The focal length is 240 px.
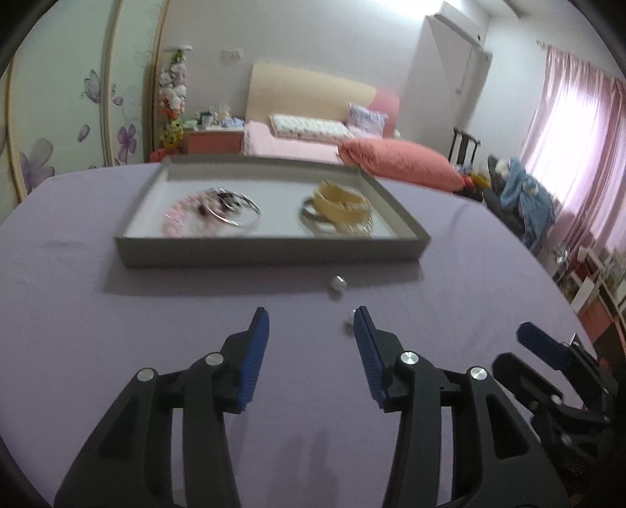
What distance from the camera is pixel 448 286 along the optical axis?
0.823 ft

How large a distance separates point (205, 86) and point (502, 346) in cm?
234.5

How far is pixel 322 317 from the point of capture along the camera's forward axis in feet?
0.61

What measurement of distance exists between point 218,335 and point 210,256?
0.230 feet

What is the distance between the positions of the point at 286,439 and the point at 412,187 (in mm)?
520

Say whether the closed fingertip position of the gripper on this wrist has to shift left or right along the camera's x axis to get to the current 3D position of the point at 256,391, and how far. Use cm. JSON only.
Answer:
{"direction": "left", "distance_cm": 3.5}

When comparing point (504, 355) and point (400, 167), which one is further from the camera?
point (400, 167)

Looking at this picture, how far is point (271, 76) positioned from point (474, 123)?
2480 mm

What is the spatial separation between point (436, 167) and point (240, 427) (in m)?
1.49

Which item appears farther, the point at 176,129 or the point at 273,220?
the point at 176,129

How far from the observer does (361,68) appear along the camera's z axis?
174.3cm

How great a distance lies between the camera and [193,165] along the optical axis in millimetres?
315

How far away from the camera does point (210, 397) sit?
0.189ft

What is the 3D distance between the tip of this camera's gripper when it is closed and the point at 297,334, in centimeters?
4.7

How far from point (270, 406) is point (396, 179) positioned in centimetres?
129.4

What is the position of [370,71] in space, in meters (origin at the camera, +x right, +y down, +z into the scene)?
(0.566, -1.784, 1.780)

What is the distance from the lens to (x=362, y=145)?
1.27 metres

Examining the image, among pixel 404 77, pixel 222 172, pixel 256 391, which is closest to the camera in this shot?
pixel 256 391

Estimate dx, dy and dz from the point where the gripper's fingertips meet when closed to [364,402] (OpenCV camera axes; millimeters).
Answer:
(35, 64, 7)

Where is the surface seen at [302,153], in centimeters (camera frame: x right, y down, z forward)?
(-6.2, -64.9, 143.2)

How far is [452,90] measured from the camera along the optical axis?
2.01m

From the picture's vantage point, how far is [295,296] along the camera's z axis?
0.20m

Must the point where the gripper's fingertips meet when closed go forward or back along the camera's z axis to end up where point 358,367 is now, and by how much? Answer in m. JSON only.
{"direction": "forward", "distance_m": 0.028}

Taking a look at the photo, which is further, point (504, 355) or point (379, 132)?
point (379, 132)

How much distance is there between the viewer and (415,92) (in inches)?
78.37

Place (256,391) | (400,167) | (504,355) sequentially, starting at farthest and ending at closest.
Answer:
(400,167), (256,391), (504,355)

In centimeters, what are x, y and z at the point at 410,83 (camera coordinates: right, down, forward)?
(104.1, -182.7, 191.8)
